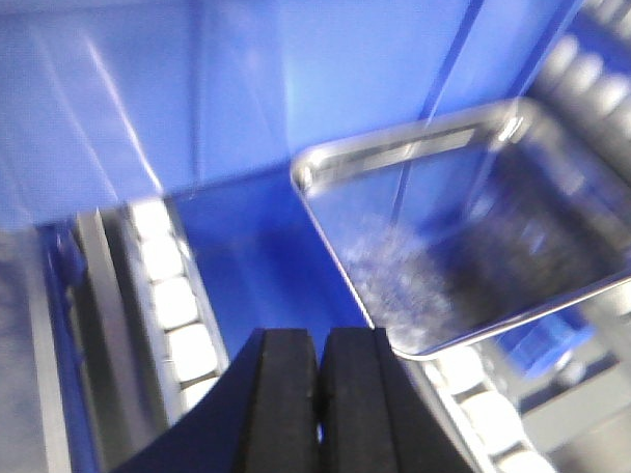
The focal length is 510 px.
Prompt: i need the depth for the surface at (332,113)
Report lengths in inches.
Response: Maybe 15.4 inches.

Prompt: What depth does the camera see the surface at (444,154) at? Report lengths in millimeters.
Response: Roughly 466 millimeters.

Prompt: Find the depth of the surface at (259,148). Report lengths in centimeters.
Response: Depth: 39.3 centimeters.

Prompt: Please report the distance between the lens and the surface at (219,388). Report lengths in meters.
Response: Its depth is about 0.095 meters.

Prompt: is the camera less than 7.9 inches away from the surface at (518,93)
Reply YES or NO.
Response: NO

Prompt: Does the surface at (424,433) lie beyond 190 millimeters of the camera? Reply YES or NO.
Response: NO

